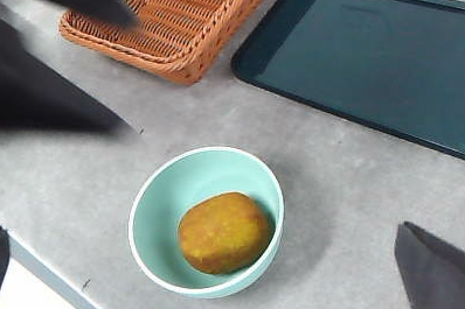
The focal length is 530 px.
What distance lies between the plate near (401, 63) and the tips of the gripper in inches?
Approximately 16.2 inches
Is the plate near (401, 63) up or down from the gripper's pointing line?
Down
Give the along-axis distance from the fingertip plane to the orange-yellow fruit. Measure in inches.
Approximately 8.9 inches
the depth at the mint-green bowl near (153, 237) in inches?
Approximately 16.3 inches
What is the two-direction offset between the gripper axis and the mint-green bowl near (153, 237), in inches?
1.5 inches to the left, 6.7 inches down
